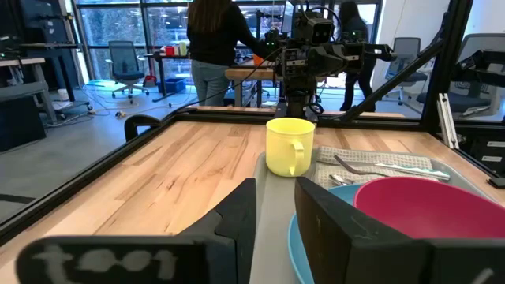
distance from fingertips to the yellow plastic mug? 0.318 meters
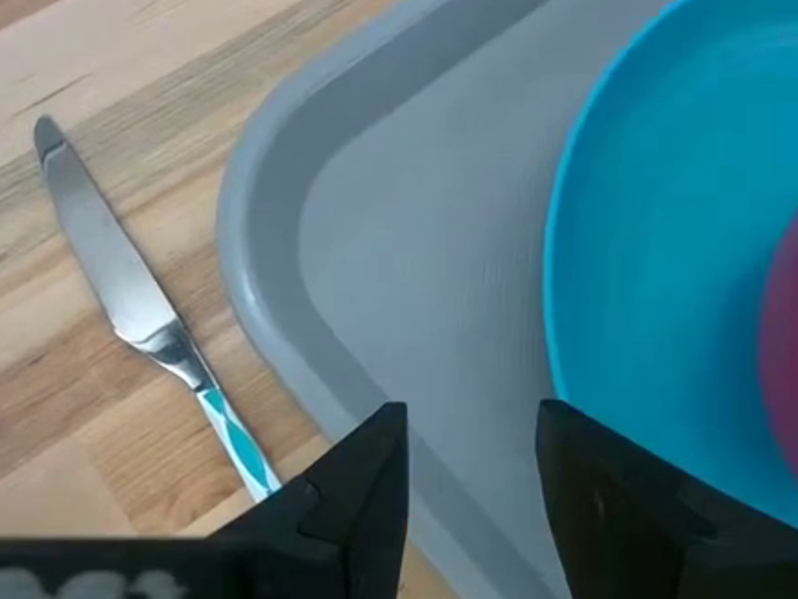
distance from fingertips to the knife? 0.129 meters
